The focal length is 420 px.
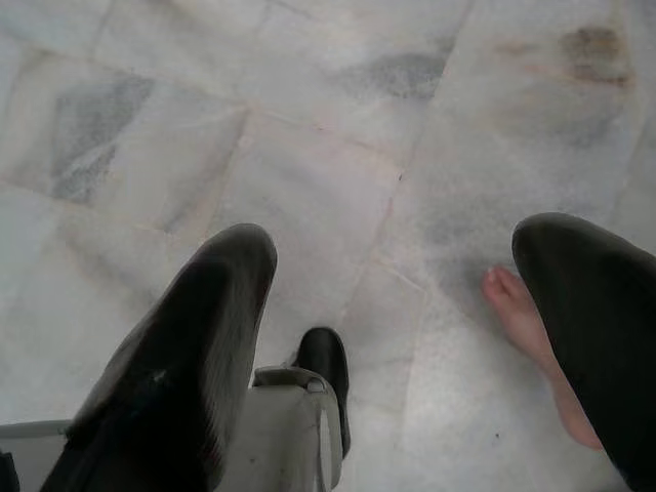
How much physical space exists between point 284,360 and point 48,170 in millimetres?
530

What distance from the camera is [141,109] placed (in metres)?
0.723

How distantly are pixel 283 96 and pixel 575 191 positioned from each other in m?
0.498

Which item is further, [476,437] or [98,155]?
[98,155]

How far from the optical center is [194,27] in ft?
2.420

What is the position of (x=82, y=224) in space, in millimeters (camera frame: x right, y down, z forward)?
(-418, -26, 700)

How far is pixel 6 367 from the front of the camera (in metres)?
0.676

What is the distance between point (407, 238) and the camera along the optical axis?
652mm

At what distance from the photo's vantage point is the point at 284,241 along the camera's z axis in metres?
0.665

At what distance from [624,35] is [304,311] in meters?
0.688

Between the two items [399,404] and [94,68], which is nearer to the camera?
[399,404]

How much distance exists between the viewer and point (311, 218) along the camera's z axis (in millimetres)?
668

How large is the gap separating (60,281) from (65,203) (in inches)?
5.29

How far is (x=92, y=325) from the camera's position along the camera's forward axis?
0.672 metres

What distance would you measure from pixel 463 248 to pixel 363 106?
0.936 feet

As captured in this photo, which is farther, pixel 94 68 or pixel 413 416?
pixel 94 68

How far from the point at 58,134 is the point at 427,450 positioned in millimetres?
811

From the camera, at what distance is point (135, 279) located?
67.6cm

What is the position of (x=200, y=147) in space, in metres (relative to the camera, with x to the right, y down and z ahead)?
(-0.217, -0.158, 0.701)

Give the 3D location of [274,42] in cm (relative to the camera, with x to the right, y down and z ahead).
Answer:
(-9.4, -34.4, 71.8)

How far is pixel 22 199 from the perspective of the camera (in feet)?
2.357
